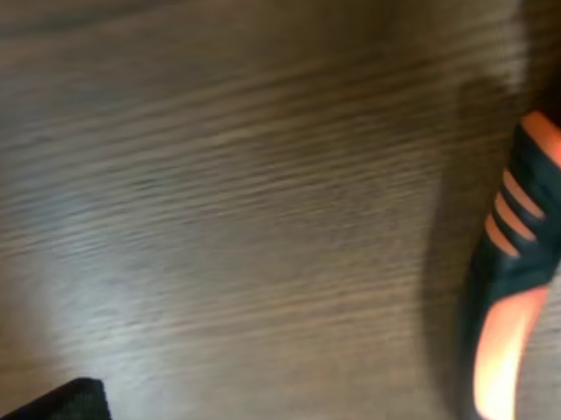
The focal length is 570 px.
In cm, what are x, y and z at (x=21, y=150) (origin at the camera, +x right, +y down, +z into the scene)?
(-5.2, -1.2, 12.7)

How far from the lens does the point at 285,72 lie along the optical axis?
106mm

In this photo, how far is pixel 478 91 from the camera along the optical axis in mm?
99

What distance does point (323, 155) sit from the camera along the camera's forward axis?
11.2 centimetres

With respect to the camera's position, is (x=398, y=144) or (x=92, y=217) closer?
(x=398, y=144)

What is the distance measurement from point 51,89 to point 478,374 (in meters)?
0.101

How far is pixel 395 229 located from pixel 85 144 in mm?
65

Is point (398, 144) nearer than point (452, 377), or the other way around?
point (398, 144)

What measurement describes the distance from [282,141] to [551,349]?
0.254 ft

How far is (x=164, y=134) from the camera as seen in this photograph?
0.386ft

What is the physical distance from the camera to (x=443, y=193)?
0.361ft

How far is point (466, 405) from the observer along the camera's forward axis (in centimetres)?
11.3

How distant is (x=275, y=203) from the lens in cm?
11.9

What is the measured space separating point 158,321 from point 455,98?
87mm

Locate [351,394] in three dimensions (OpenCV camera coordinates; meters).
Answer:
(0.018, 0.046, 0.139)

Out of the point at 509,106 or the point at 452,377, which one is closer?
the point at 509,106

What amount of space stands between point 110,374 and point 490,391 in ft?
0.311

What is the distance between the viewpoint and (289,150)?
11.3 centimetres

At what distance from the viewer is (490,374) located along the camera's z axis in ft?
0.347

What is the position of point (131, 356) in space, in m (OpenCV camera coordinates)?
(-0.036, 0.036, 0.148)

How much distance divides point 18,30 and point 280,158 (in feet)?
0.177
